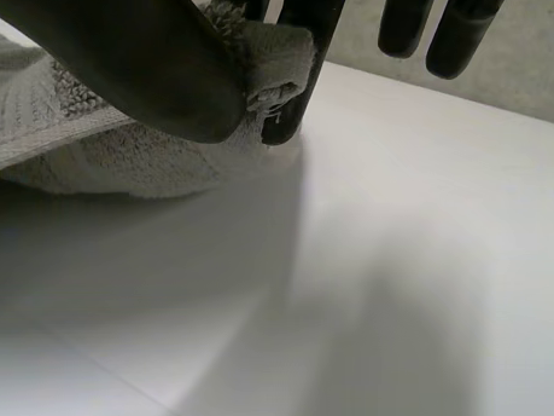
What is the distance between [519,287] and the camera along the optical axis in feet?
0.88

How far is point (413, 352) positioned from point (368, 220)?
0.339 feet

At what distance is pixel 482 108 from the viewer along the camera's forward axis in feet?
1.87

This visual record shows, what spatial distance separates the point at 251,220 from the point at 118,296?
0.09m

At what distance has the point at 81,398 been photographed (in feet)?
0.56

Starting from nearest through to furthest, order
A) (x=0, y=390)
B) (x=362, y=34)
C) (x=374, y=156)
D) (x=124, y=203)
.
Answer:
(x=0, y=390)
(x=124, y=203)
(x=374, y=156)
(x=362, y=34)

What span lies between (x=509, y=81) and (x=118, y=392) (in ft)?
1.84

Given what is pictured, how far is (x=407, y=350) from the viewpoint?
0.22m

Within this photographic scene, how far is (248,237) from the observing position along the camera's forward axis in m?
0.27

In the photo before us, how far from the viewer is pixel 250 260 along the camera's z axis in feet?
0.82

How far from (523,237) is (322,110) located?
0.23 metres

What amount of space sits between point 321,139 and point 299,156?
0.158 feet

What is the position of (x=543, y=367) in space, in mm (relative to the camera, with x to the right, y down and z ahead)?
(119, 71, 221)

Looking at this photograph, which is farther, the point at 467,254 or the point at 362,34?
the point at 362,34

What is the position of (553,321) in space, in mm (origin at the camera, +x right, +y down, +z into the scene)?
(140, 57, 248)

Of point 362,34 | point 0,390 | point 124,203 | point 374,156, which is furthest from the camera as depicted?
point 362,34

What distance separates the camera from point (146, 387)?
0.18 meters

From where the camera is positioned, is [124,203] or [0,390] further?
[124,203]

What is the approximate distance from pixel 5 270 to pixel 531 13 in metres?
0.57

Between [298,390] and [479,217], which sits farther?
[479,217]

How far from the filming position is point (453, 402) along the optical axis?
0.20 metres

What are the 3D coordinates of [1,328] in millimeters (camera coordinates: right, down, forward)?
(-112, 49, 191)

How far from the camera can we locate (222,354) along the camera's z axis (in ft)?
0.65
